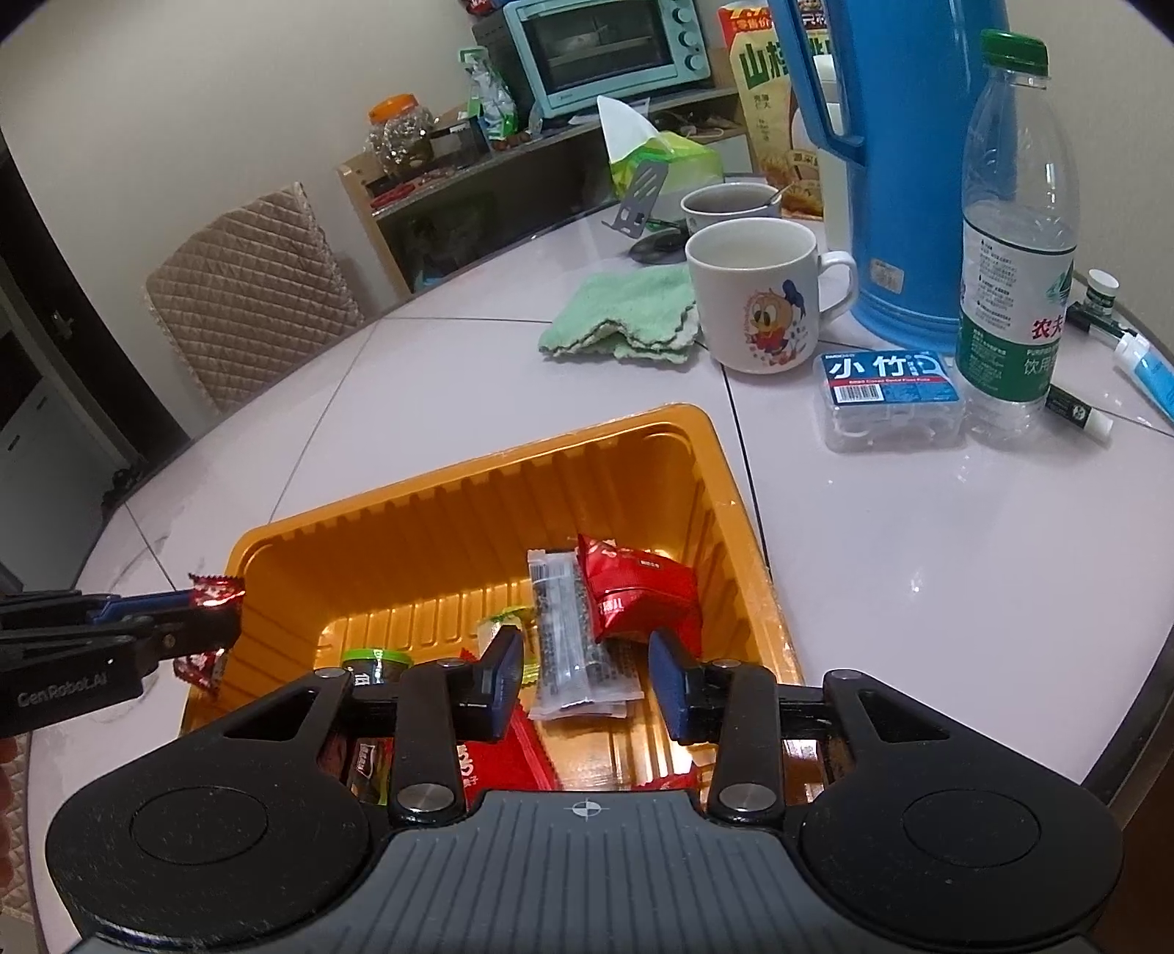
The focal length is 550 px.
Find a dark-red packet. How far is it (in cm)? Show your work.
Position in the image: (637, 591)
Edge pixels: (632, 638), (647, 551)
Span in pixels = √((647 - 632)² + (638 - 551)²) = 88 px
Real span ≈ 3.6 cm
Depth = focal length × real span / span in pixels = 550 × 3.6 / 88 = 22.5 cm
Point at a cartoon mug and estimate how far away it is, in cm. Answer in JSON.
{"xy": [756, 273], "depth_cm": 27.9}
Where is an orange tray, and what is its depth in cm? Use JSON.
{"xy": [405, 564], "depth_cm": 28.3}
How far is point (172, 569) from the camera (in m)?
0.404
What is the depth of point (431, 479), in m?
0.261
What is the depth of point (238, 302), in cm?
96.2
